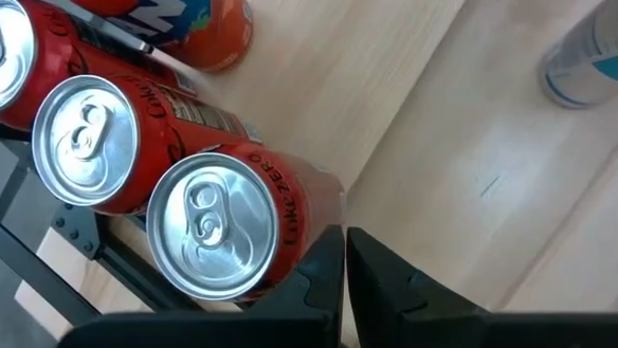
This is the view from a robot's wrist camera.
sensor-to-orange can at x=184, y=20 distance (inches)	7.4
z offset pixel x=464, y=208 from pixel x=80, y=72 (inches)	3.7
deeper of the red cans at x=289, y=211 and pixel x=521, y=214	pixel x=521, y=214
